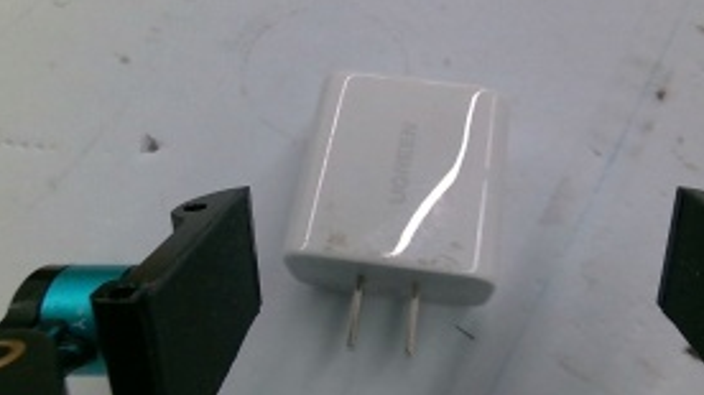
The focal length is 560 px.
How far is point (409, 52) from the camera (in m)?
0.169
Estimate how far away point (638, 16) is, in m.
0.177
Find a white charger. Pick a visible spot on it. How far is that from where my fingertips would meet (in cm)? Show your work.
Where the fingertips would meet: at (458, 251), depth ≈ 11.4 cm
White charger: at (396, 205), depth ≈ 11.9 cm
Forward = object depth - fingertip depth = 11.9 - 11.4 = 0.5 cm
Right of the fingertips ≈ -1.3 cm
Down from the fingertips ≈ -0.9 cm
Total distance = √(forward² + right² + down²) = √(0.5² + (-1.3)² + (-0.9)²) = 1.7 cm
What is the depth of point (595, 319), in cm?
13.8
